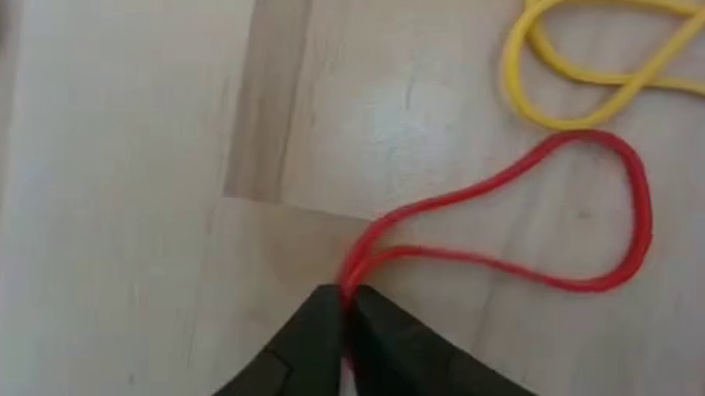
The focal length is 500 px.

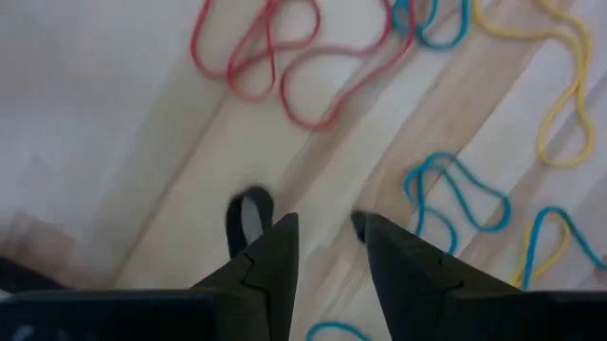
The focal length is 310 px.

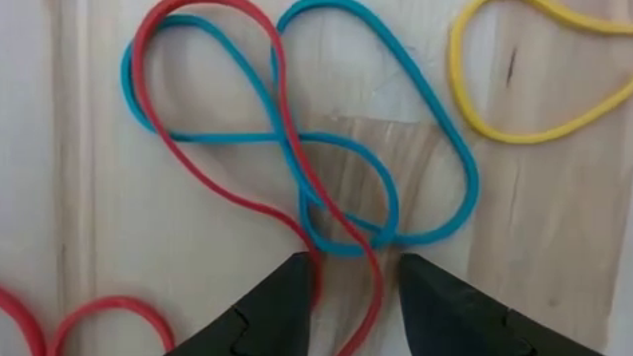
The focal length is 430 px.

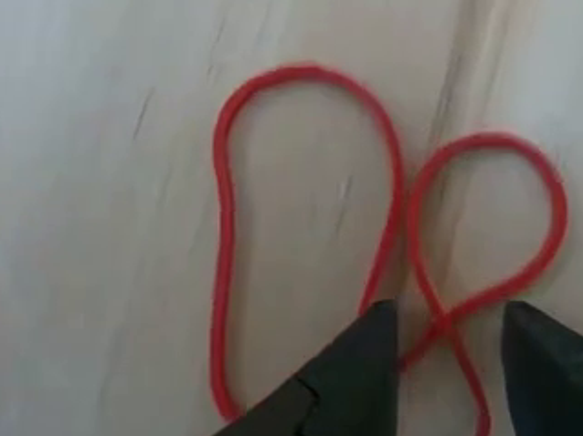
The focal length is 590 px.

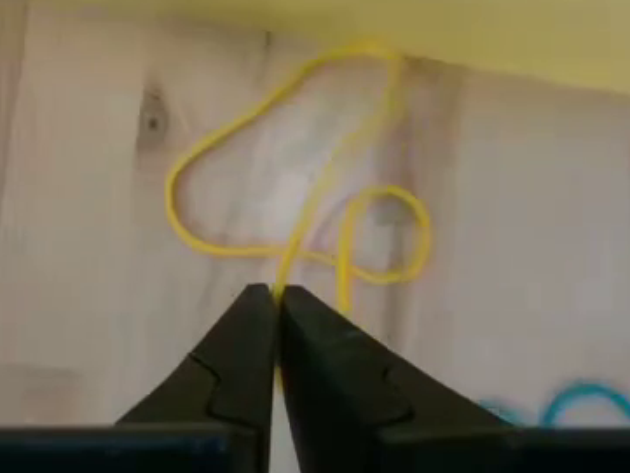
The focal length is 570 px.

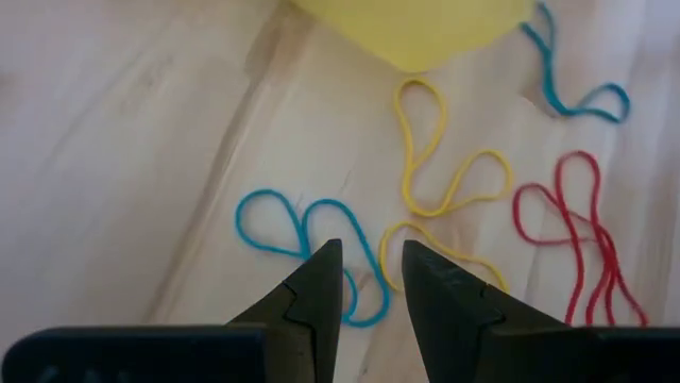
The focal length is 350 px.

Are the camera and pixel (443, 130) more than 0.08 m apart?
Yes.
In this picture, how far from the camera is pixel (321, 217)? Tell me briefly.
0.169 m.
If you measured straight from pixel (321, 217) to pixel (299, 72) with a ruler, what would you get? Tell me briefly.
Around 0.074 m, point to point.
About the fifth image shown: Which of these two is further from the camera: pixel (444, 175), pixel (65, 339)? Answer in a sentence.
Pixel (444, 175) is farther.
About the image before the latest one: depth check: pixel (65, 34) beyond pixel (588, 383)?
No.
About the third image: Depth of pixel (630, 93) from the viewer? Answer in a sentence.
It's roughly 0.108 m from the lens.
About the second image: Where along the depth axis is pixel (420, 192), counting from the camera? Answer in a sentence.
That's 0.197 m.
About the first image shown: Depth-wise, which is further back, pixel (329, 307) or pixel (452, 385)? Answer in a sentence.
Pixel (329, 307) is further away.
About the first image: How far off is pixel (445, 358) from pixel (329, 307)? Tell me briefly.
0.026 m or so.
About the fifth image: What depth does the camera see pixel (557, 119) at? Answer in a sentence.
It's 0.169 m away.
